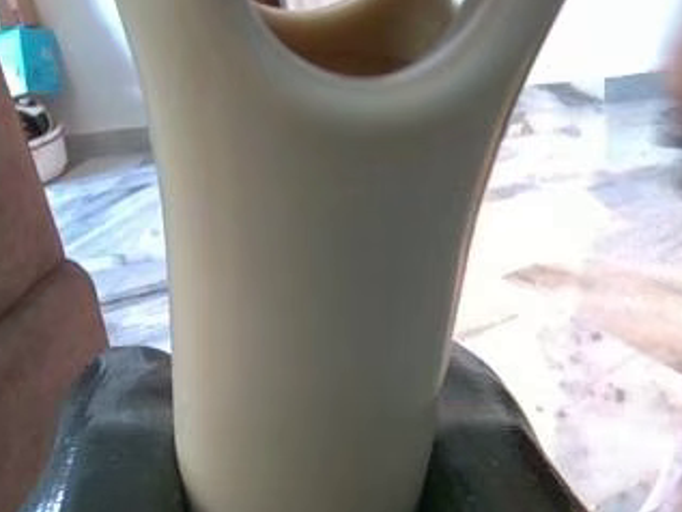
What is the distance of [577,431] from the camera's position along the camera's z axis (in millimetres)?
1338

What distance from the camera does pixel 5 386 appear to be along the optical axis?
0.913 metres

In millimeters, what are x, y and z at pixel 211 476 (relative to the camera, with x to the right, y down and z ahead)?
(-9, 16, 63)

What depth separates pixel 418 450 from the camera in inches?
2.56

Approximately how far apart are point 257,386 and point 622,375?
57.96 inches

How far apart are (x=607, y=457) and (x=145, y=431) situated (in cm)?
130.2

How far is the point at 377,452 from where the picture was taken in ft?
0.205

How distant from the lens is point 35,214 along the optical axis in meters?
0.999

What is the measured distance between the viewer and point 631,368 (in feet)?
4.804

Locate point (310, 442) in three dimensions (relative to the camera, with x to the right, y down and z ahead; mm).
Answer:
(-2, 13, 61)

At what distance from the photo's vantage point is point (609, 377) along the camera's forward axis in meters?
1.449

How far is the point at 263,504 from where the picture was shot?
0.206 feet
